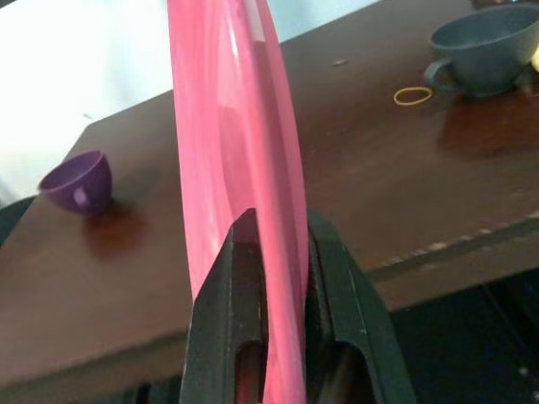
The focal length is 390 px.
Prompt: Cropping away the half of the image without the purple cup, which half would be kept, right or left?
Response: left

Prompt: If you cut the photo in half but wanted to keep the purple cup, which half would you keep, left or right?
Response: left

